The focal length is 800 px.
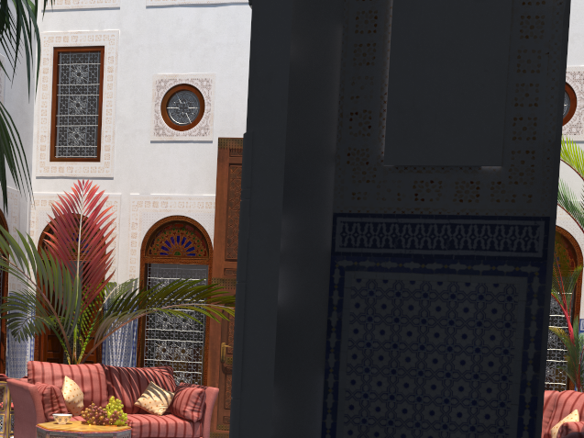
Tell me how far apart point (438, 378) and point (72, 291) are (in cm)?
449

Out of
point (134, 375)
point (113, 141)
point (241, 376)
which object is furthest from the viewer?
point (113, 141)

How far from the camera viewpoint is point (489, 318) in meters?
1.75

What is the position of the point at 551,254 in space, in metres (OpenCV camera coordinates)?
(0.53, 0.07, 1.65)

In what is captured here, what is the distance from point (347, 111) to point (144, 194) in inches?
208

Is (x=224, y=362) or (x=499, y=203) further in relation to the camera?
(x=224, y=362)

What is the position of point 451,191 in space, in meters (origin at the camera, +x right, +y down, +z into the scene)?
(0.35, -0.06, 1.81)

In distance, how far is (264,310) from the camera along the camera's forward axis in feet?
5.15

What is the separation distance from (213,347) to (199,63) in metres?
2.35

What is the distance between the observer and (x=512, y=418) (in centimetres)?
170

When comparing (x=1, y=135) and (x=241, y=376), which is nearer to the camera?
(x=241, y=376)

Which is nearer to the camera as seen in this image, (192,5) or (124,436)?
(124,436)

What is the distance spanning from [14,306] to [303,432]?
526 cm

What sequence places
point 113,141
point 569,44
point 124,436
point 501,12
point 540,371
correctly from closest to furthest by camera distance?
1. point 540,371
2. point 501,12
3. point 124,436
4. point 569,44
5. point 113,141

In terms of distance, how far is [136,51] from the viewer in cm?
721

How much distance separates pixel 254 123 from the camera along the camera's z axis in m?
1.63

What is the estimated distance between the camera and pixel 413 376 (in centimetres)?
176

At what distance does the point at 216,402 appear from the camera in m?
6.47

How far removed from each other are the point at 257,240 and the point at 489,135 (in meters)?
0.58

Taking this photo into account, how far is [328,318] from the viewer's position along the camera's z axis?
71.9 inches

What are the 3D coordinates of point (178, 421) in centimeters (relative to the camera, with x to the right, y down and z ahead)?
(-80, 140, 549)

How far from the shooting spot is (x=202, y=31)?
710 centimetres

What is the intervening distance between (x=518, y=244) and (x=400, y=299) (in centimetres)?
28
